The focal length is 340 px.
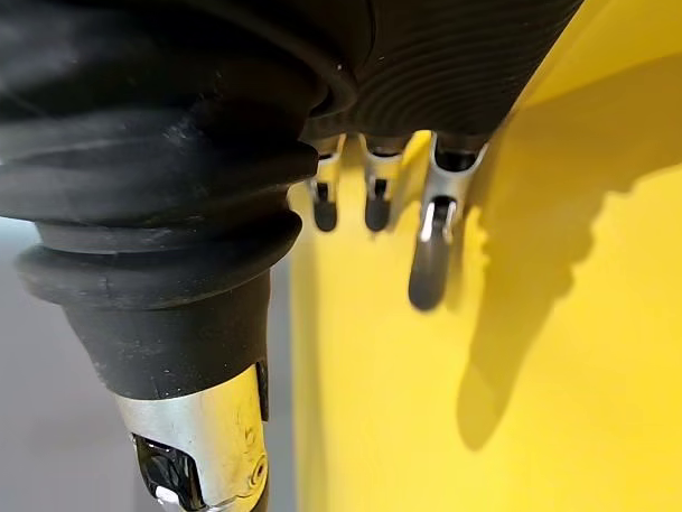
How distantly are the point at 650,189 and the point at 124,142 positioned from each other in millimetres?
137

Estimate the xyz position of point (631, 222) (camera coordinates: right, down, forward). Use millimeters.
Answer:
(93, -11, 112)

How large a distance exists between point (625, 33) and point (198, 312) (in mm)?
150

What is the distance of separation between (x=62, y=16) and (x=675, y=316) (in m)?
0.144

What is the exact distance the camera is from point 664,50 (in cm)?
9.6

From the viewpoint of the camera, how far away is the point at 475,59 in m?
0.079

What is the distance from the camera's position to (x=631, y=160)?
0.374 feet

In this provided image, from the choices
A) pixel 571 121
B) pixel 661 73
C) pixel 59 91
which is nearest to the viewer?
pixel 59 91

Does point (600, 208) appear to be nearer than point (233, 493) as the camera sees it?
No

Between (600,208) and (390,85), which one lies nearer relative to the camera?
(390,85)

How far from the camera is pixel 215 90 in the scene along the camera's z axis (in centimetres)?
4.7

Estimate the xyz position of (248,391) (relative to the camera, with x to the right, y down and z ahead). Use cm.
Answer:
(-2.0, 2.9, 7.1)

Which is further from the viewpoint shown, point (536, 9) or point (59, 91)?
point (536, 9)

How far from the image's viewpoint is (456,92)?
0.091 metres

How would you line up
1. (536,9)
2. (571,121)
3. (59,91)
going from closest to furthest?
1. (59,91)
2. (536,9)
3. (571,121)

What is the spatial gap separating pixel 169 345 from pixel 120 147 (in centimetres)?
3.4

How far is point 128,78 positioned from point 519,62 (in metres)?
0.083

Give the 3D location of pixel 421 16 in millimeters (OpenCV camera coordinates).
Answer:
(15, -45, 66)

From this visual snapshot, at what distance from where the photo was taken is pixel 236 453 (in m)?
0.070

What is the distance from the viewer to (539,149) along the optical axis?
0.475ft

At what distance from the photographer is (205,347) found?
0.062 metres

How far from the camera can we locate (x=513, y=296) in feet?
0.464
